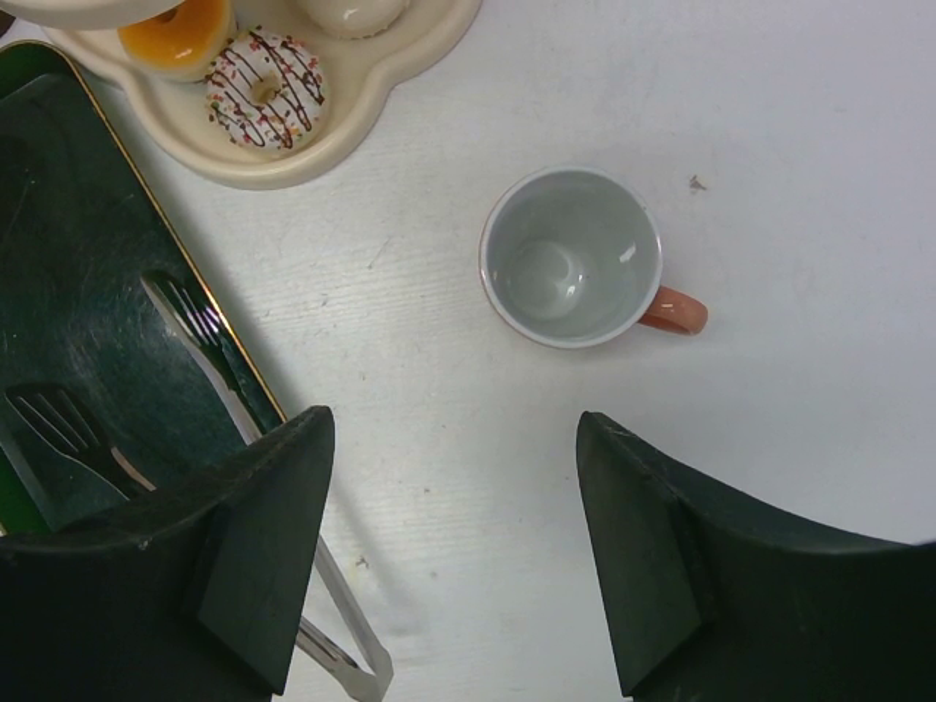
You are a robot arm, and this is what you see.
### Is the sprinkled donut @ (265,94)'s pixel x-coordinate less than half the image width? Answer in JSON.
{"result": "yes"}

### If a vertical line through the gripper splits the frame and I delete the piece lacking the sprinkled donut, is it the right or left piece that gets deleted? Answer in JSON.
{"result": "right"}

